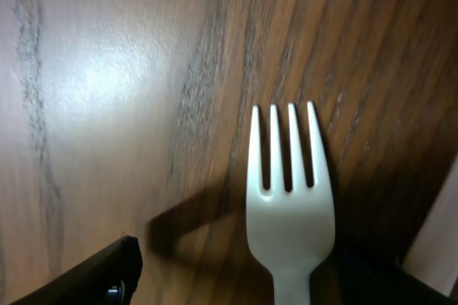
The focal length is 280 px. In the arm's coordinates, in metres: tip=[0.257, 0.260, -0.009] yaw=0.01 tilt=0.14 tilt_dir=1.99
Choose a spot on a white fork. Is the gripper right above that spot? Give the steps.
White fork: pixel (291, 204)
Spot straight below the gripper: (232, 246)
Gap right in the picture: about 0.018 m
Gap up in the picture: about 0.020 m
Picture right, in the arm's axes = (cos(yaw), sin(yaw)) = (cos(0.01), sin(0.01)) = (1.000, 0.010)
Picture up, in the arm's axes = (-sin(yaw), cos(yaw)) = (-0.010, 1.000)
Move = gap right * picture right + gap up * picture up = 0.018 * (1.000, 0.010) + 0.020 * (-0.010, 1.000) = (0.018, 0.020) m
New position = tip + move = (0.257, 0.260) + (0.018, 0.020) = (0.275, 0.280) m
Length of the move = sqrt(0.018^2 + 0.020^2) = 0.027 m
Lined up (within 0.02 m)? 0.027 >= 0.02, so no
